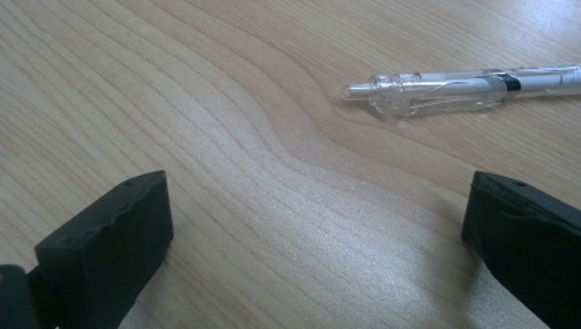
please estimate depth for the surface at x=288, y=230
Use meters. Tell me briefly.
Looking through the camera, the surface at x=288, y=230 is about 0.096 meters away.
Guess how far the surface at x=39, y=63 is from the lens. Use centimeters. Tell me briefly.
From the lens, the surface at x=39, y=63 is about 12.8 centimeters away.
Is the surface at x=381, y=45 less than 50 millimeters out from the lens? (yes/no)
No
